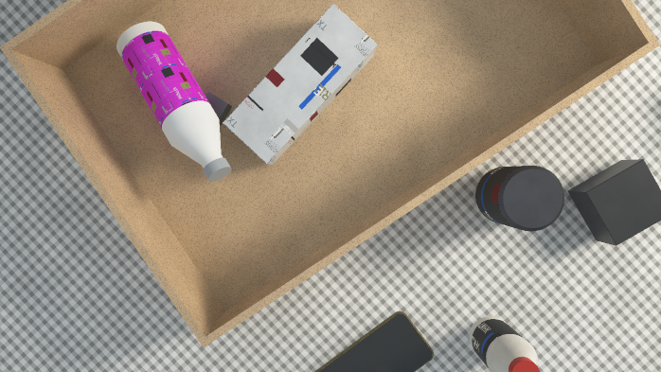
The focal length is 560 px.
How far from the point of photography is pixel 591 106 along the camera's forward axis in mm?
733

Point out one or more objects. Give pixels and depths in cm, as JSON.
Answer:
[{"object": "can", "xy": [521, 197], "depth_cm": 62.6}, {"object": "box", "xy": [301, 85], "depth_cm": 66.5}, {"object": "bottle", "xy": [505, 352], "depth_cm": 62.9}]

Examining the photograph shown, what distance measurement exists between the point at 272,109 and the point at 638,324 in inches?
21.73

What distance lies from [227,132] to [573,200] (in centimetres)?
45.9

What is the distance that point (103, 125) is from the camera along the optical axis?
73.5 cm

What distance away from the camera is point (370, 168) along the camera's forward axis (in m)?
0.734

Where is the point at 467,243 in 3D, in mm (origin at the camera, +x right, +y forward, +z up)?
(180, 738, -76)

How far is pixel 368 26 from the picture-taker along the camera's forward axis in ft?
2.395

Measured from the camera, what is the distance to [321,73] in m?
0.665

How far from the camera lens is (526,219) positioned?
627 millimetres

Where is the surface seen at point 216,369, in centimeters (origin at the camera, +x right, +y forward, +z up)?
(-15.2, 74.3, -24.4)

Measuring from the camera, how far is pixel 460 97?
2.399ft

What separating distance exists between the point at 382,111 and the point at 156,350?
0.435 metres

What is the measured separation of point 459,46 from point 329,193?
0.254 meters

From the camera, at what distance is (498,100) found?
2.398 feet
